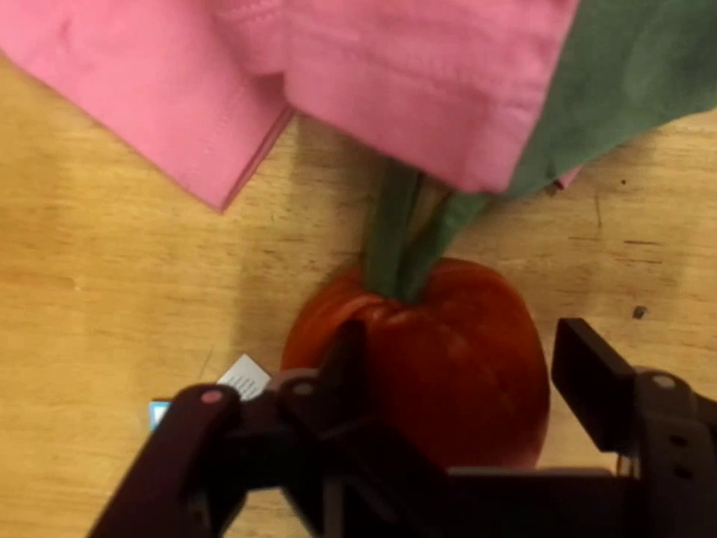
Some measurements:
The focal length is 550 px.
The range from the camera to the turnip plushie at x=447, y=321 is 15.0 centimeters.
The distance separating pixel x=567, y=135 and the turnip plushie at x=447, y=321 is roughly 6.6 centimeters.
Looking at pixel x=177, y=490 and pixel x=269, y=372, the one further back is pixel x=269, y=372.
